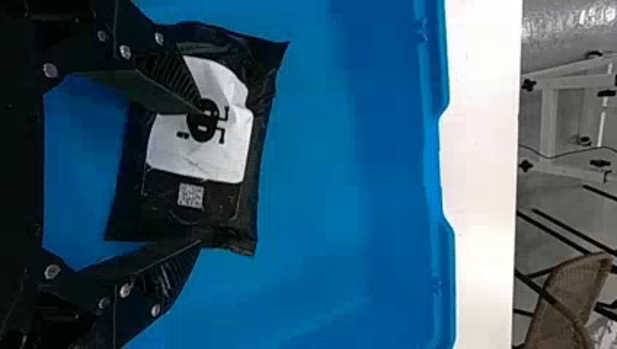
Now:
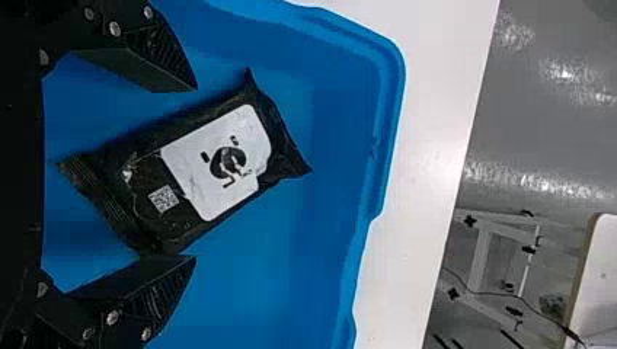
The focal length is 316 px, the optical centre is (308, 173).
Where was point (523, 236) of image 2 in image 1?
[596, 80]
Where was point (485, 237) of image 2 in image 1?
[550, 97]
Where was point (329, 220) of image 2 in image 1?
[392, 131]
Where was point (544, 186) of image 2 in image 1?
[611, 15]
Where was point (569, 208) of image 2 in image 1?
out of view
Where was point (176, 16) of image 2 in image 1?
out of view
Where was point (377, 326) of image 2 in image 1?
[465, 220]
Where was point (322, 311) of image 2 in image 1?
[412, 223]
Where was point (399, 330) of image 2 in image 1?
[488, 217]
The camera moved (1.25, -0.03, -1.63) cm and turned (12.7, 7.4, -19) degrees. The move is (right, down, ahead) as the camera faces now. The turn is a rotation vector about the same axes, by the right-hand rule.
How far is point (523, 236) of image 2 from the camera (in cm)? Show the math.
Match in image 1: (596, 80)
Lens distortion: small
Without the rotation = (596, 80) rotated by (-12.7, -7.4, 19) degrees = (529, 238)
Shift in x = 529 - 523 = 6 px, too small to triangulate
Depth ≈ 95.9 cm
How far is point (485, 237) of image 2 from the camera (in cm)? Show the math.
Match in image 1: (550, 97)
Lens distortion: small
Without the rotation = (550, 97) rotated by (-12.7, -7.4, 19) degrees = (490, 239)
Shift in x = 490 - 485 = 5 px, too small to triangulate
Depth ≈ 108.5 cm
